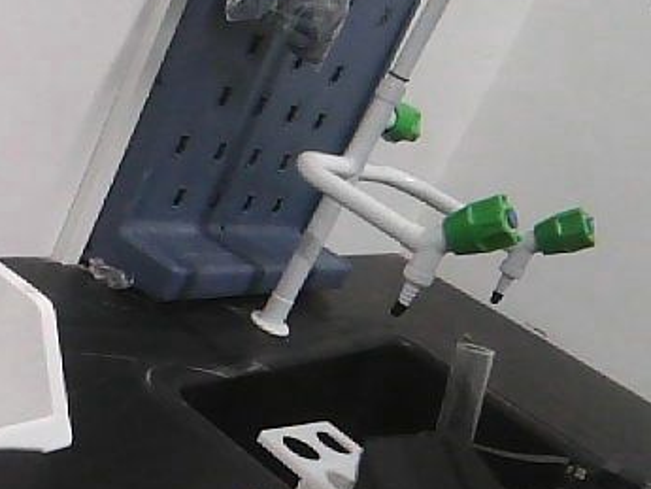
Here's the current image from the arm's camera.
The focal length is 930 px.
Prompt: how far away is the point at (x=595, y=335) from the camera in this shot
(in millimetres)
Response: 1471 millimetres

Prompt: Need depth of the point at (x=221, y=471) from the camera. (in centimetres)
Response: 65.7 centimetres

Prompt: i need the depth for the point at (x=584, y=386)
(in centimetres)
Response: 136.4 centimetres

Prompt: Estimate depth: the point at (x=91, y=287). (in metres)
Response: 0.840 metres

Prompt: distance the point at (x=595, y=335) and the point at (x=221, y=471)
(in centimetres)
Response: 94.2 centimetres

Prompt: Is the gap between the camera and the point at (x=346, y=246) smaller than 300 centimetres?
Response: yes

